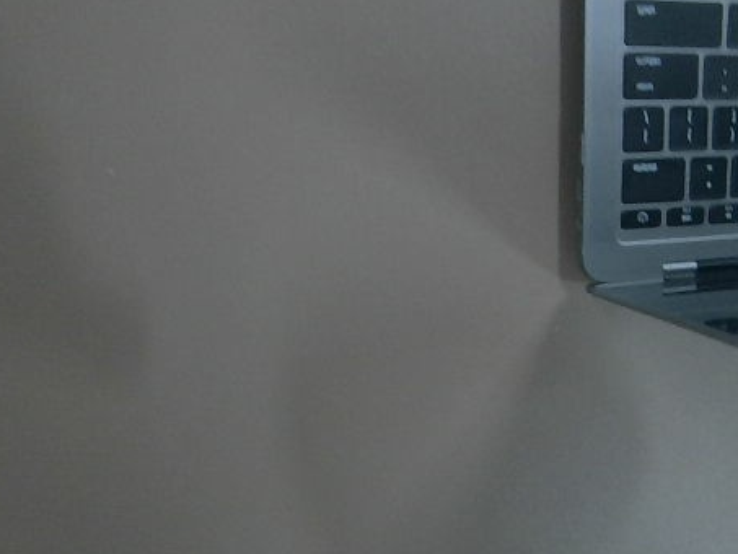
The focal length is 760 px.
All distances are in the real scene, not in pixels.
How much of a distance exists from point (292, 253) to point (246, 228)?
0.64 inches

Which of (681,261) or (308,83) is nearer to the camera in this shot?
(308,83)

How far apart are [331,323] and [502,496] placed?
9.4 centimetres

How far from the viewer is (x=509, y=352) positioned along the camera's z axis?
0.27m

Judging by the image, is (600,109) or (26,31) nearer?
(26,31)

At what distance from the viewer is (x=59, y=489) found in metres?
0.24

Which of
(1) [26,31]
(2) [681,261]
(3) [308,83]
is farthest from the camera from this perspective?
(2) [681,261]

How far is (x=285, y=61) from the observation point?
236 millimetres

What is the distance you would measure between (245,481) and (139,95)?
12.6cm

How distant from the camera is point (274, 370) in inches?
9.85

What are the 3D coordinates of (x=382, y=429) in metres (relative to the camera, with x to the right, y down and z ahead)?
(0.005, 0.053, 0.263)

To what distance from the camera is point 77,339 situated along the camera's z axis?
0.23 metres

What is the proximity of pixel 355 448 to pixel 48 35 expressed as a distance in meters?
0.16

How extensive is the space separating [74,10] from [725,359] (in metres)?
0.26

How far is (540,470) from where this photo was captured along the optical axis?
0.927 ft

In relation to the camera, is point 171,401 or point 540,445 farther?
point 540,445

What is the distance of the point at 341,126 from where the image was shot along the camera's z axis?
0.24 metres

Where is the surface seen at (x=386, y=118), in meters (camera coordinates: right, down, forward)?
(0.006, -0.052, 0.247)

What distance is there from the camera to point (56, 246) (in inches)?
8.97

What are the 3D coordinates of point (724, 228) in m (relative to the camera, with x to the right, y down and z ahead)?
(0.136, -0.018, 0.280)

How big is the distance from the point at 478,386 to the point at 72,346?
134mm

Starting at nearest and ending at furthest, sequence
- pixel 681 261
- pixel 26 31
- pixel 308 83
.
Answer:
1. pixel 26 31
2. pixel 308 83
3. pixel 681 261

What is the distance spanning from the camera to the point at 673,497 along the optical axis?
0.989 ft
